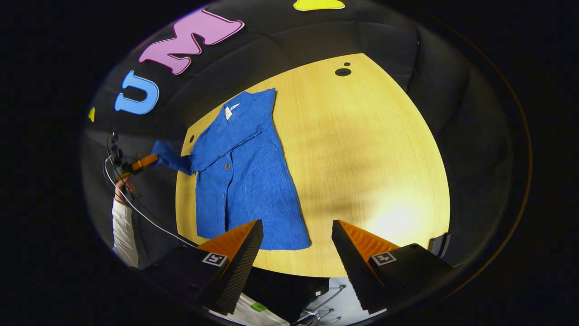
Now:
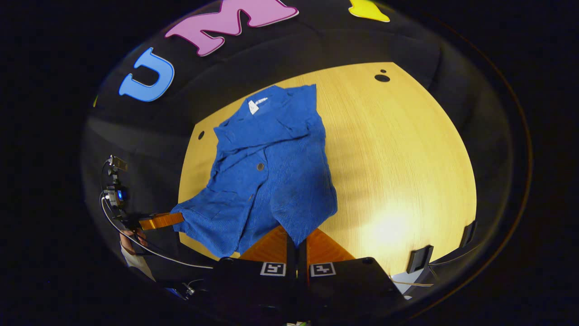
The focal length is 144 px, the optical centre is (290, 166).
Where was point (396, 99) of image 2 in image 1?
[353, 92]
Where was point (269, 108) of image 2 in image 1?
[239, 113]
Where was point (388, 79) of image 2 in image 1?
[349, 72]
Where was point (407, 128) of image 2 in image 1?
[358, 123]
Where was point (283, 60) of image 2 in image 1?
[248, 68]
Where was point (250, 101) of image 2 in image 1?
[227, 107]
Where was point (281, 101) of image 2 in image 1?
[247, 106]
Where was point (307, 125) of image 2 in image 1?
[261, 129]
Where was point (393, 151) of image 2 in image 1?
[335, 149]
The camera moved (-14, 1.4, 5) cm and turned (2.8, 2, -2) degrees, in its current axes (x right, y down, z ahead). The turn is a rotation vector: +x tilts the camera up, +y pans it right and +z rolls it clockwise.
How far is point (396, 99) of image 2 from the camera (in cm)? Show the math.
Match in image 1: (353, 92)
Lens distortion: too large to triangulate
Depth ~ 28.8 cm
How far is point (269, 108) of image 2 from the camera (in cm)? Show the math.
Match in image 1: (239, 113)
Lens distortion: too large to triangulate
Depth ~ 46.6 cm
